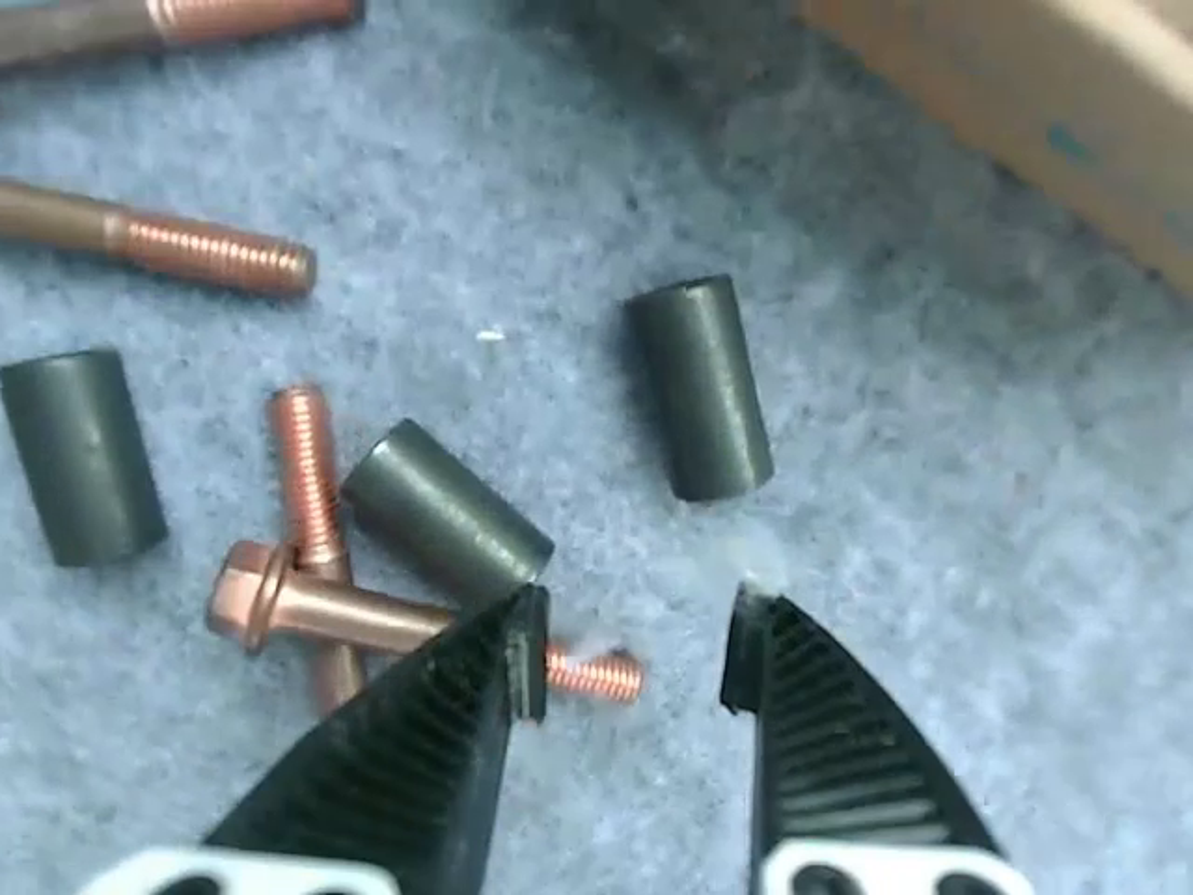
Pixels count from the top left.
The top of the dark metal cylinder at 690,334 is 1.5 centimeters above the table.
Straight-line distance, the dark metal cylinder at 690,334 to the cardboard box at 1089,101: 5.8 centimeters.
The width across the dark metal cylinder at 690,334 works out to 1.5 centimeters.
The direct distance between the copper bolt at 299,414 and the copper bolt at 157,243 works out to 3.4 centimeters.
